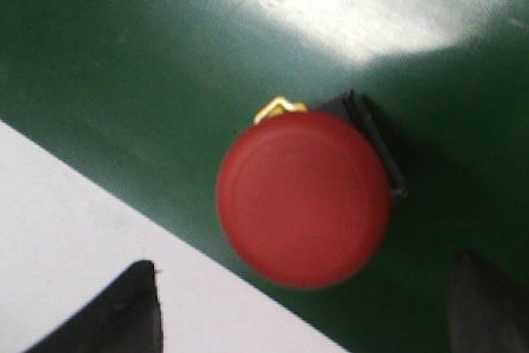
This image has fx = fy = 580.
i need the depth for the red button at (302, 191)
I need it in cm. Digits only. 12.8
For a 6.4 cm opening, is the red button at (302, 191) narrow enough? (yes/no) yes
